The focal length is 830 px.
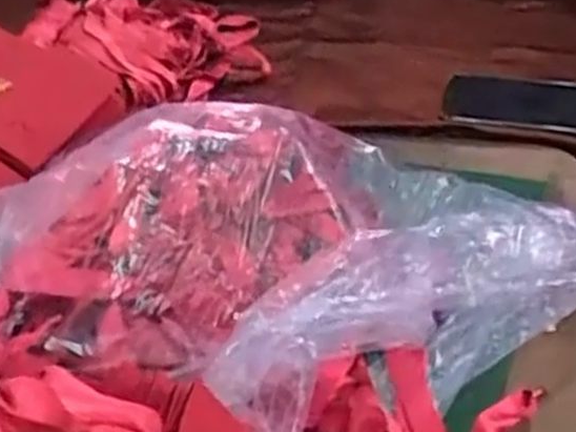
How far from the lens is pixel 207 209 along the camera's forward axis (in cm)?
60.2

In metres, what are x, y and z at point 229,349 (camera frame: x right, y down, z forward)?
(-0.034, 0.078, 0.494)

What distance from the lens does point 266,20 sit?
3.279ft

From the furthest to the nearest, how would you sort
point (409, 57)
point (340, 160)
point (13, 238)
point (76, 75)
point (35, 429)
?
point (409, 57)
point (76, 75)
point (340, 160)
point (13, 238)
point (35, 429)

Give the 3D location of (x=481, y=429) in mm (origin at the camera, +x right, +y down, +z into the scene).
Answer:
(119, 131, 510)

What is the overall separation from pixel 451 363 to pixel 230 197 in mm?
195

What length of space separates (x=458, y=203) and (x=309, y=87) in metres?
0.282

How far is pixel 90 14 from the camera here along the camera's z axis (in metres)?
0.918

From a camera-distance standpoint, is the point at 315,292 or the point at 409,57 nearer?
the point at 315,292

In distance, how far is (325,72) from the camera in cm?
90.7

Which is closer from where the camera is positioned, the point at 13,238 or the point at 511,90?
the point at 13,238

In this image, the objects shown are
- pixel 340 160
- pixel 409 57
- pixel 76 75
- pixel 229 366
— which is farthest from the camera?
pixel 409 57

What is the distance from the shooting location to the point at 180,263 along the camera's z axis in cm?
57.8

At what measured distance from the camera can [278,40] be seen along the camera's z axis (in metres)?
0.992

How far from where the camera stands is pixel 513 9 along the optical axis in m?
0.940

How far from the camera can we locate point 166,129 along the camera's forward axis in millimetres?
611

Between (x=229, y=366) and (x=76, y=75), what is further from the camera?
(x=76, y=75)

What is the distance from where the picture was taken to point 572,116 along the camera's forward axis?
0.757m

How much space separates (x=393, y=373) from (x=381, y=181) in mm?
186

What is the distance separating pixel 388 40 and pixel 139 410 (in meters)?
0.610

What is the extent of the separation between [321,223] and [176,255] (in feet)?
0.427

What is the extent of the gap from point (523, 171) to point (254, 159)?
0.259 meters

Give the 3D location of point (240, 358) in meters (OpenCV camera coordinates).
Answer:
(-0.028, 0.083, 0.488)
